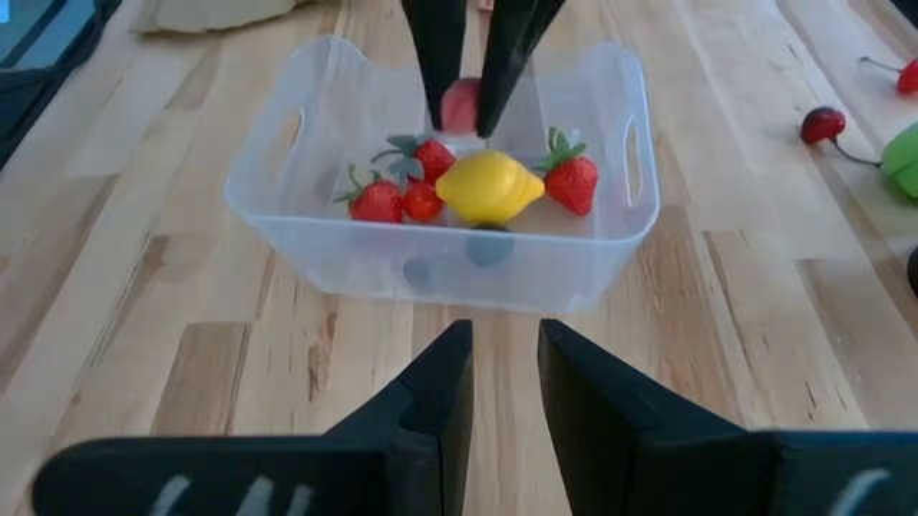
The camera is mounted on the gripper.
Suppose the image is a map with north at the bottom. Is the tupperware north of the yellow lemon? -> no
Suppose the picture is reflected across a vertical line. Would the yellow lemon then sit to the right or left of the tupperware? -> left
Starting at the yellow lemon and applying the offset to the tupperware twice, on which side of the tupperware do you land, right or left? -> left
